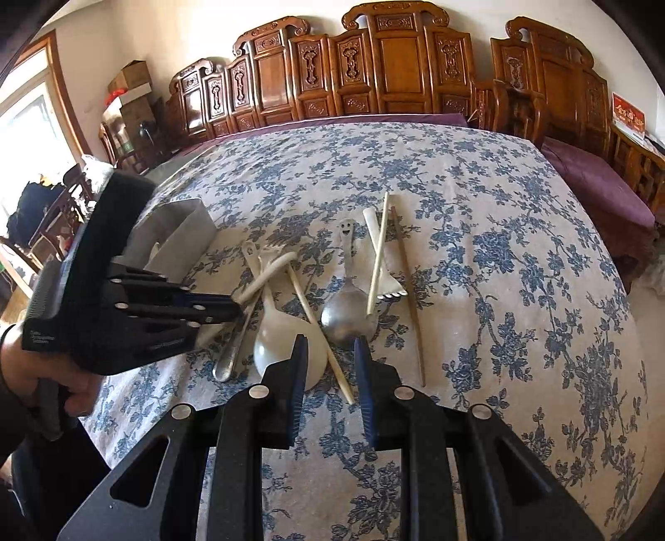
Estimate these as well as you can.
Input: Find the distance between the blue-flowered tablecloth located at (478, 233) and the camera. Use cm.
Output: 24 centimetres.
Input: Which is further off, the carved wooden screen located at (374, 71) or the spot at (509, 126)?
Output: The carved wooden screen located at (374, 71).
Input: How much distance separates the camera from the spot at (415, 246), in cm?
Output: 25 centimetres.
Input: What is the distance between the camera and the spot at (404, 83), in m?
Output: 0.91 metres.
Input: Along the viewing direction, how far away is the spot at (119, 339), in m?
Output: 0.10 metres.
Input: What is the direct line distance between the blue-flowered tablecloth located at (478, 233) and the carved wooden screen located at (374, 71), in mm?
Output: 1173 millimetres.
